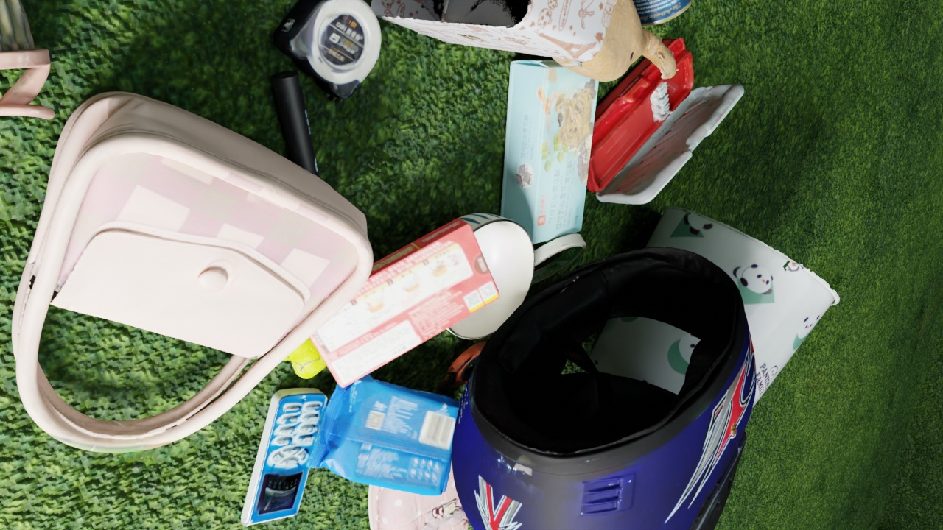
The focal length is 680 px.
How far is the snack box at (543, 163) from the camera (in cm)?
66.3
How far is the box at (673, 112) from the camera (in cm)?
73.2
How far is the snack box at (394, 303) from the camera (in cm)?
54.6
